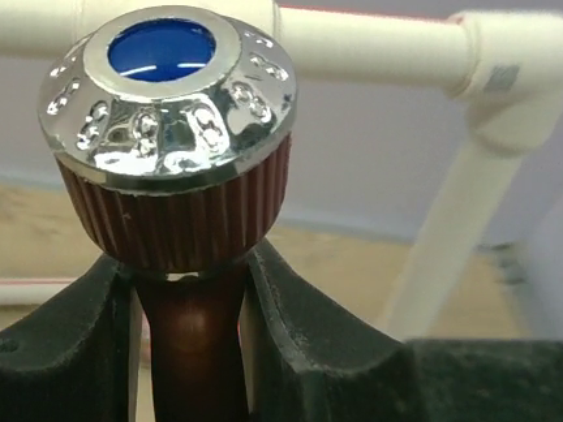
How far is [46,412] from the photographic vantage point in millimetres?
51

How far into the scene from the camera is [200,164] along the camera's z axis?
0.076 meters

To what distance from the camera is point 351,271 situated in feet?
2.159

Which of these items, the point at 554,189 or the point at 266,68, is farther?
the point at 554,189

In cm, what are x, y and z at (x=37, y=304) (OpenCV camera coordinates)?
(-24.2, 9.3, 53.6)

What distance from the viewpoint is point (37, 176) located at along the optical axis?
0.675m

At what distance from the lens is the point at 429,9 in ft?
1.860

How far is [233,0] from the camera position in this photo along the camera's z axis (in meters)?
0.182

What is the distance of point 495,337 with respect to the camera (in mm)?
630

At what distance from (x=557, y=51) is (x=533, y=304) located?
0.532m

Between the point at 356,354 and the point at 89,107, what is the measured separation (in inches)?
1.94

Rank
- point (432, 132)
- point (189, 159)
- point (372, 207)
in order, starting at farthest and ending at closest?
point (372, 207) > point (432, 132) > point (189, 159)

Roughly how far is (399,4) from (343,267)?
286 mm

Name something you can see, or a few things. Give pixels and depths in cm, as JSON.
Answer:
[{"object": "brown faucet", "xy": [180, 211], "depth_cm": 8.1}]

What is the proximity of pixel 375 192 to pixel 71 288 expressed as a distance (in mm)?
631

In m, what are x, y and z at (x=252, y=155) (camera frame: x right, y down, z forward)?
(-0.004, -0.008, 0.080)

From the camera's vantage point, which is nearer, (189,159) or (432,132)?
(189,159)

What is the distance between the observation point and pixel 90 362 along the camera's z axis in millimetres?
70
